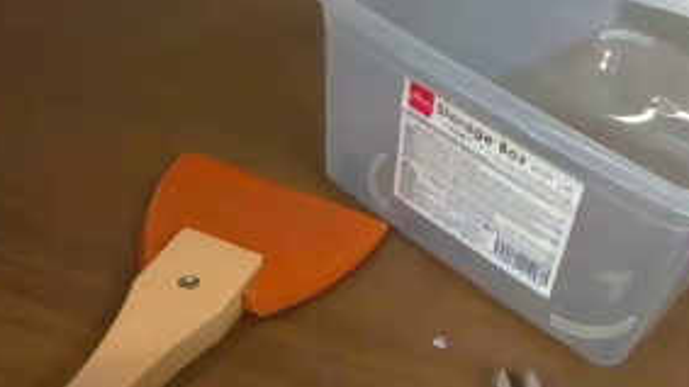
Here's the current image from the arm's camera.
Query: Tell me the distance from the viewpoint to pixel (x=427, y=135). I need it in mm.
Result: 301 mm
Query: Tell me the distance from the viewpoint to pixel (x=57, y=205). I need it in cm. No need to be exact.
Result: 35 cm
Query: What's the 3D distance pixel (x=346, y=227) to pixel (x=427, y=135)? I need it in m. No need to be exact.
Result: 0.06 m
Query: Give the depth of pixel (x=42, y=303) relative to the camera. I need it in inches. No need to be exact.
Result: 12 in
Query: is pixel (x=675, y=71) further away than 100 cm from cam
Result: no
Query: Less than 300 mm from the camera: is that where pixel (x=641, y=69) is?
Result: no
